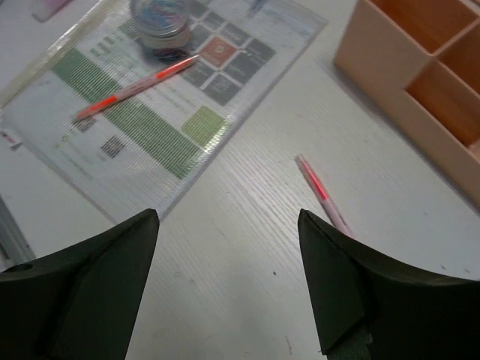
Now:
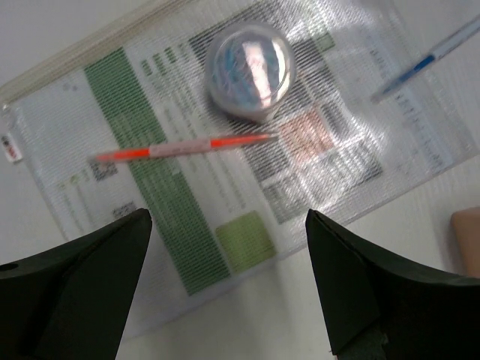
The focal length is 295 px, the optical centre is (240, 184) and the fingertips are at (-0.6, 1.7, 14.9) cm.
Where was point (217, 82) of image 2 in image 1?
[144, 25]
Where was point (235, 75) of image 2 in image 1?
[153, 16]
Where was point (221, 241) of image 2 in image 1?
[188, 133]
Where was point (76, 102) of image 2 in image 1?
[51, 89]
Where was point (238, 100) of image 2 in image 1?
[161, 28]
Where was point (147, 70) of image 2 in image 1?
[96, 53]
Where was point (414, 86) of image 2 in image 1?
[270, 2]
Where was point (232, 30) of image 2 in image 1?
out of view
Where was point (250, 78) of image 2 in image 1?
[164, 13]
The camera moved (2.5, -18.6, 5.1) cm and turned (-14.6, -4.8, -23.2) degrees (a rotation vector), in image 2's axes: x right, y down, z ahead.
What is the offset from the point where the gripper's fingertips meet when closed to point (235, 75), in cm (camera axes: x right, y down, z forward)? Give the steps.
Match in image 1: (153, 16)
Lens distortion: small
Corrected for the turn = (153, 16) rotated by (14.6, 4.8, 23.2) degrees = (267, -121)
Parallax in y = -121 - 75 = -196 px
Pixels from centre = -121 - 184 = -305 px
Depth = (focal length × move down - pixels from centre × move ahead) / parallax = (295 × (-18.6) - (-305) × 5.1) / (-196) = (-5487 - (-1555.5)) / (-196) = -3931.5 / (-196) = 20.1 cm
Right of the camera = (x - centre x) × depth / focal length = (235 - 240) × 20.1 / 295 = -0.3 cm
Down from the camera = (y - centre y) × depth / focal length = (75 - 184) × 20.1 / 295 = -7.4 cm
From the fingertips = (right, down, depth) - fingertips = (-0.3, -7.4, 20.1) - (-0.6, 1.7, 14.9) = (0.3, -9.1, 5.2) cm
Is that point where the fingertips would close? no
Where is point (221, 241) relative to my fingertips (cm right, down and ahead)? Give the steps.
Match in image 1: (188, 133)
Lens distortion: small
Corrected for the turn = (188, 133) rotated by (14.6, 4.8, 23.2) degrees = (251, 40)
Parallax in y = 40 - 241 = -201 px
Pixels from centre = 40 - 184 = -144 px
Depth = (focal length × move down - pixels from centre × move ahead) / parallax = (295 × (-18.6) - (-144) × 5.1) / (-201) = (-5487 - (-734.4)) / (-201) = -4752.6 / (-201) = 23.6 cm
Right of the camera = (x - centre x) × depth / focal length = (221 - 240) × 23.6 / 295 = -1.5 cm
Down from the camera = (y - centre y) × depth / focal length = (241 - 184) × 23.6 / 295 = 4.6 cm
From the fingertips = (right, down, depth) - fingertips = (-1.5, 4.6, 23.6) - (-0.6, 1.7, 14.9) = (-0.9, 2.9, 8.7) cm
Is that point where the fingertips would close? no
